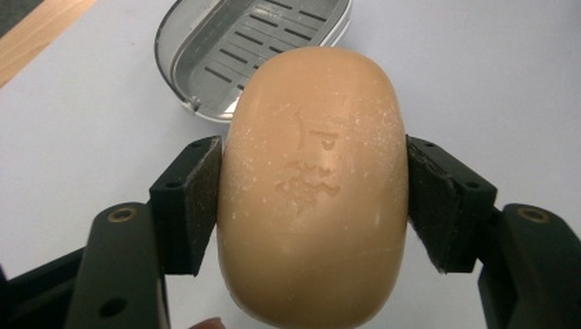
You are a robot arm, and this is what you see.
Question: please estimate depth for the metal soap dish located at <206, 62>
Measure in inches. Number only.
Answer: 7.5

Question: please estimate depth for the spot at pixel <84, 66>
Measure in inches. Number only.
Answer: 9.2

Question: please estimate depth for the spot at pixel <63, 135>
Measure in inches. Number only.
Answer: 8.7

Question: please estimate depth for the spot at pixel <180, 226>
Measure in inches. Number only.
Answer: 2.9

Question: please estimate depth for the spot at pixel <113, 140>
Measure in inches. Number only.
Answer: 8.6

